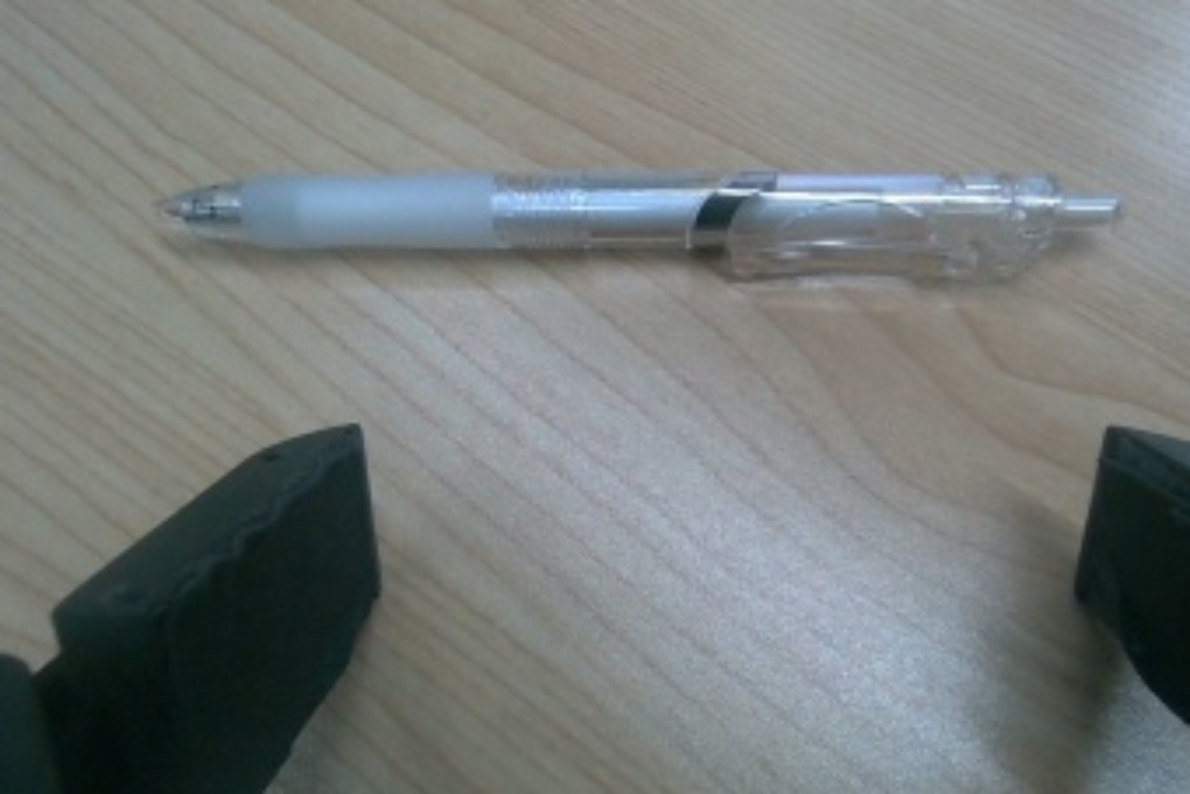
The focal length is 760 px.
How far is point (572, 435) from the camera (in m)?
0.108
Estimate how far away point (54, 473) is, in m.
0.106
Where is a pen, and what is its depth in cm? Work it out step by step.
Position in the image: (799, 225)
Edge pixels: (176, 225), (1104, 225)
Apparent size = 1104 − 176 = 928 px
True size ≈ 14.5 cm
Depth = focal length × true size / apparent size = 760 × 14.5 / 928 = 11.9 cm
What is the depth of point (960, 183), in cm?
11.7
